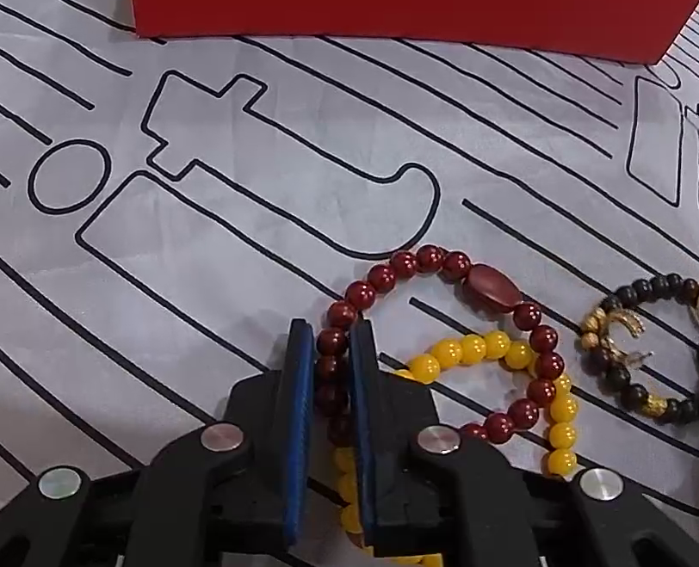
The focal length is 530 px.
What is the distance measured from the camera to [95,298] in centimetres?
12.4

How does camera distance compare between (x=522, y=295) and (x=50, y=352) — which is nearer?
(x=50, y=352)

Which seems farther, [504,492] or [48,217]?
[48,217]

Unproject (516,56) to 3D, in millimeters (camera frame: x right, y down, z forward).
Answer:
(70, -91, 195)

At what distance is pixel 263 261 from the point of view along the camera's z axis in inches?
5.44

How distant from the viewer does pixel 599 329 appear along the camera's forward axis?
148 millimetres

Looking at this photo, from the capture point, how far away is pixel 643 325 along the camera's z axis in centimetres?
15.4

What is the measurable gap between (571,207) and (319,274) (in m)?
0.090

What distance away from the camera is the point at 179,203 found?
140 millimetres

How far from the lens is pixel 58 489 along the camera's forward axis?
0.068 m

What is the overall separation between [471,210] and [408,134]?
0.032 m

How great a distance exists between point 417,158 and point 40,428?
133 mm

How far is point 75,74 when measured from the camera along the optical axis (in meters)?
0.151

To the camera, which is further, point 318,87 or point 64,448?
point 318,87

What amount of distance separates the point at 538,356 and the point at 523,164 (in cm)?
6.9

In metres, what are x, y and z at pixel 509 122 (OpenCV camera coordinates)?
(0.058, -0.056, 0.177)

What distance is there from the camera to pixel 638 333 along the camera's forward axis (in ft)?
0.499

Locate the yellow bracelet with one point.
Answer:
[502,354]
